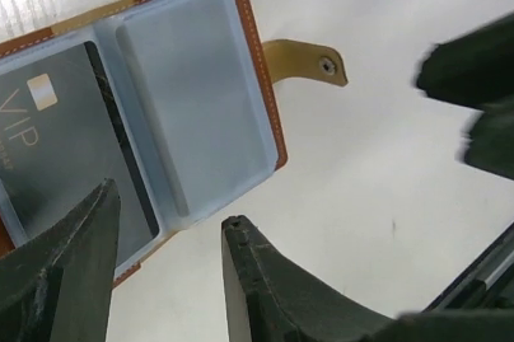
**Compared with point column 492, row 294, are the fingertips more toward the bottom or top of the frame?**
Top

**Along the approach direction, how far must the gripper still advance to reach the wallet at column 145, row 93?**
Approx. 6.7 cm

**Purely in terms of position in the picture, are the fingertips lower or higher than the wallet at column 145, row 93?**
Lower

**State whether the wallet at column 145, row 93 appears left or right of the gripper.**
Left

